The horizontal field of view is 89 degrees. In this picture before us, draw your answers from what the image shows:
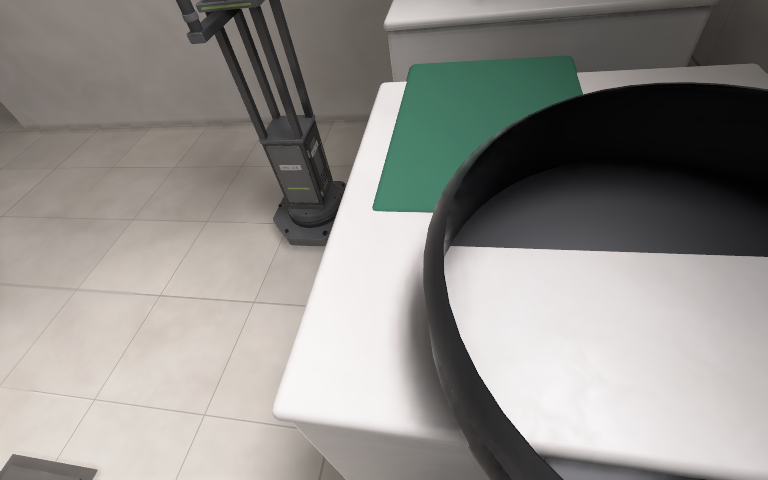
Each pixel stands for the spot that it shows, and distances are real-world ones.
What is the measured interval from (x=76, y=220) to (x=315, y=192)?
4.534 ft

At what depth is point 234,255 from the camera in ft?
5.57

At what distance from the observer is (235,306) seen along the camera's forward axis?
4.968 feet

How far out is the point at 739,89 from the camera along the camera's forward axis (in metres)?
0.38

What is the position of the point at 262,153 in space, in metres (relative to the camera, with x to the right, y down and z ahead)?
(-0.681, -0.485, 2.203)

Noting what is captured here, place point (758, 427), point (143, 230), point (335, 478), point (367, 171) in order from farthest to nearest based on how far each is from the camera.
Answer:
point (143, 230) → point (335, 478) → point (367, 171) → point (758, 427)

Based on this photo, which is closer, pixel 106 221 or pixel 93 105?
pixel 106 221

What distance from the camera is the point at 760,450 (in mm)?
283

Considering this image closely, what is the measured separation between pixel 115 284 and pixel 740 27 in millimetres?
2244

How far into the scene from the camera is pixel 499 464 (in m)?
0.24

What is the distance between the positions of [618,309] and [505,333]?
109 mm

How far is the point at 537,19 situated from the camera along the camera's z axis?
792 mm

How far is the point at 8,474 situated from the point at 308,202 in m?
1.27

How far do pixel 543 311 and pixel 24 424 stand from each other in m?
1.72

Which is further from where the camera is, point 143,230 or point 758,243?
point 143,230

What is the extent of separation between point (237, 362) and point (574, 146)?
126.4 cm

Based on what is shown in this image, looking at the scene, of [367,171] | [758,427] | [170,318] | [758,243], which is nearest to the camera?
[758,427]

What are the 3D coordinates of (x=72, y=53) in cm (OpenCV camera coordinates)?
(-181.5, -108.7, 229.0)

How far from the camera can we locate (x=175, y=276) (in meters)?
1.66

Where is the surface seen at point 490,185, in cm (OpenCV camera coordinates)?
(12.5, -6.4, 46.1)

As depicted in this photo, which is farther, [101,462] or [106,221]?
[106,221]

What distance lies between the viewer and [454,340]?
0.27 meters

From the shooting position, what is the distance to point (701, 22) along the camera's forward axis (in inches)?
29.39
